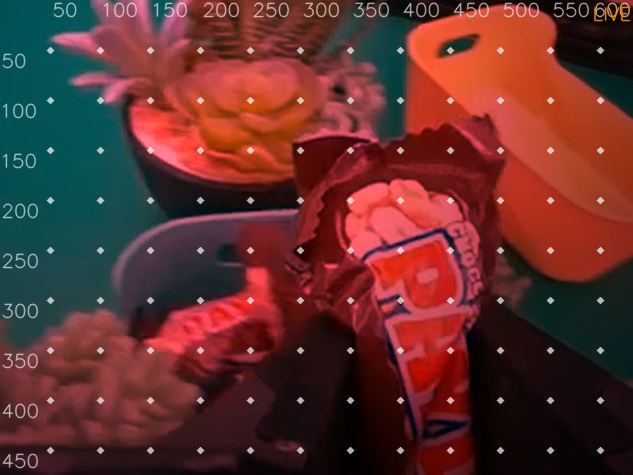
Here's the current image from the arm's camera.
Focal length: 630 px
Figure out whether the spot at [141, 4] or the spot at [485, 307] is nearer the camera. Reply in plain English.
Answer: Of the spot at [485, 307] and the spot at [141, 4], the lower depth value goes to the spot at [485, 307].
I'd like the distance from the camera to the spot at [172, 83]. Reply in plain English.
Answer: Looking through the camera, the spot at [172, 83] is about 250 mm away.
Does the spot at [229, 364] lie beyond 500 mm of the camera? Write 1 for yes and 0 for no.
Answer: 0
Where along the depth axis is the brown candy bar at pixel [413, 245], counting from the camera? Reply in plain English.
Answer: In this image, the depth of the brown candy bar at pixel [413, 245] is roughly 94 mm.
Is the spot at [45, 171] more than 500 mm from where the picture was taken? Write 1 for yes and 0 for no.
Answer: 0
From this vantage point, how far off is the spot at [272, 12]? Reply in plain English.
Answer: From the viewpoint of this photo, the spot at [272, 12] is 263 mm away.
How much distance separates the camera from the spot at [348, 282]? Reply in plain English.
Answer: The spot at [348, 282] appears at a camera distance of 93 mm.
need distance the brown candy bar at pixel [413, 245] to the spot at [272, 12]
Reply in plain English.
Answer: The real-world distance between the brown candy bar at pixel [413, 245] and the spot at [272, 12] is approximately 197 mm.
